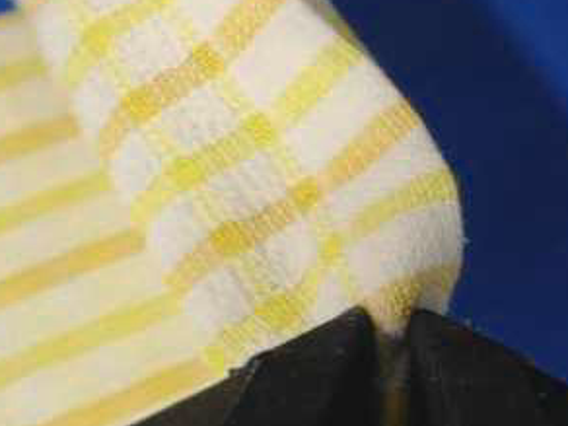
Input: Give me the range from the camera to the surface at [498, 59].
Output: ~0.244 m
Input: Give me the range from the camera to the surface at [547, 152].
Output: ~0.235 m
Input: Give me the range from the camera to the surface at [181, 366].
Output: ~0.217 m
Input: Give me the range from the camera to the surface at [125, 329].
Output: ~0.221 m
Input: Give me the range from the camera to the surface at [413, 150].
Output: ~0.158 m
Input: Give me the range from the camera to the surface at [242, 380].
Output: ~0.120 m
